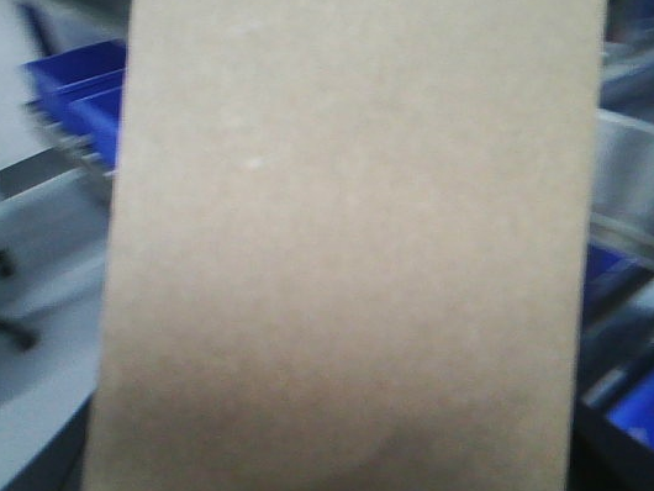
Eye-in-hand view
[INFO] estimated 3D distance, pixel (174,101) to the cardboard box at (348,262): 31 mm
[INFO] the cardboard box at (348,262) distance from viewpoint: 78 mm
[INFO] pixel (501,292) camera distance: 79 mm
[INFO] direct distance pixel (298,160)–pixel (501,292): 31 mm
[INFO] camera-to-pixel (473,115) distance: 79 mm
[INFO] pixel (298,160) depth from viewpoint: 78 mm
